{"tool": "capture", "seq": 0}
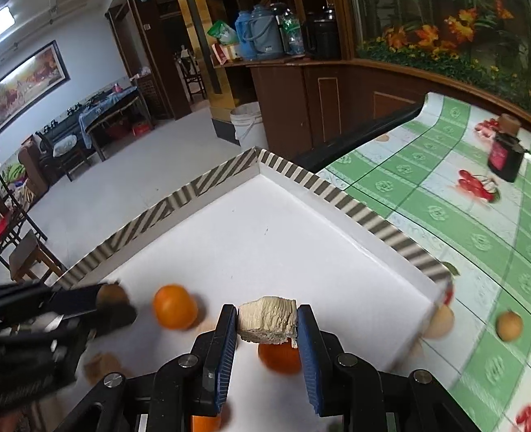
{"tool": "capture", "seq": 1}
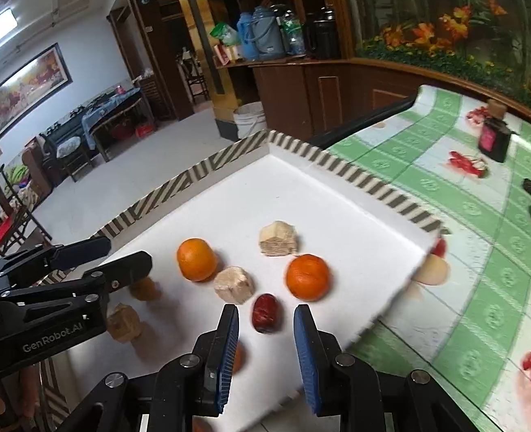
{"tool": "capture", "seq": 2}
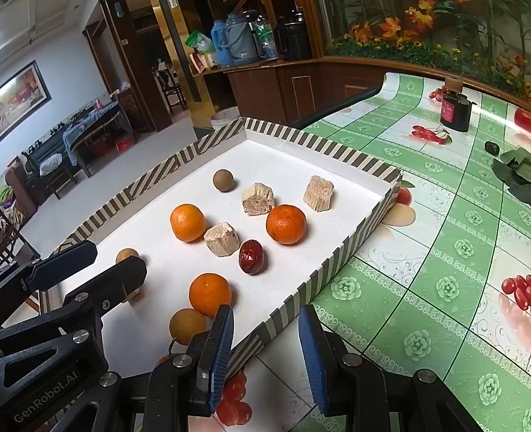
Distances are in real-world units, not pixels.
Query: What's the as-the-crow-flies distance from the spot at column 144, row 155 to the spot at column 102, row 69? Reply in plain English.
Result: About 251.7 centimeters apart.
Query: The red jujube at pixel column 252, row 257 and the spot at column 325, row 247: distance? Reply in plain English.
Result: Just about 6.1 centimeters.
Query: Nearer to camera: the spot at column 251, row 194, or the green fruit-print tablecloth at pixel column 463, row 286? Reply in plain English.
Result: I'd say the green fruit-print tablecloth at pixel column 463, row 286.
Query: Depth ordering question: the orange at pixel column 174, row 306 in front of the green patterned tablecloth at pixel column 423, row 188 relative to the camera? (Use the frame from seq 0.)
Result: yes
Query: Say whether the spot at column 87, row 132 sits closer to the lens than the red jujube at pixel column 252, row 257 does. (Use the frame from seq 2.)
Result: no
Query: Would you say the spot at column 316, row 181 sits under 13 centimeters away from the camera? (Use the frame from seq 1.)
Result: no
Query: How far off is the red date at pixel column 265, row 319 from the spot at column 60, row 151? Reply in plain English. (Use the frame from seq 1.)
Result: Straight line: 397.7 centimeters.
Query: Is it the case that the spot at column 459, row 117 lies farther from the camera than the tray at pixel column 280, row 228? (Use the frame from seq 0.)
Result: yes
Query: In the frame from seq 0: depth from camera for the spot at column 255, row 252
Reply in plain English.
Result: Maybe 21.3 centimeters.
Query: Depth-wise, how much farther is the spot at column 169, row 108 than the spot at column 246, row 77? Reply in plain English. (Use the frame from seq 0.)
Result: Just about 147.7 centimeters.
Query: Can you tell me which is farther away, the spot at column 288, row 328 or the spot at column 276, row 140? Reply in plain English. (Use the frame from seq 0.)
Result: I'd go with the spot at column 276, row 140.
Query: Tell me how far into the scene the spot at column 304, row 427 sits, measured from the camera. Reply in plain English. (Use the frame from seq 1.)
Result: The spot at column 304, row 427 sits about 10.9 centimeters away.
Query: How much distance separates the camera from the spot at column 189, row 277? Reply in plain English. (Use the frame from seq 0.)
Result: Around 20.4 centimeters.
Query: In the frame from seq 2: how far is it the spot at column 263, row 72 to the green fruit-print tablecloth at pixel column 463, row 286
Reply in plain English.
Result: roughly 145.0 centimeters
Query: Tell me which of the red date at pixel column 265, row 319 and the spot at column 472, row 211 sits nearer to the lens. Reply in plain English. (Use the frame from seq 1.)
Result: It's the red date at pixel column 265, row 319.
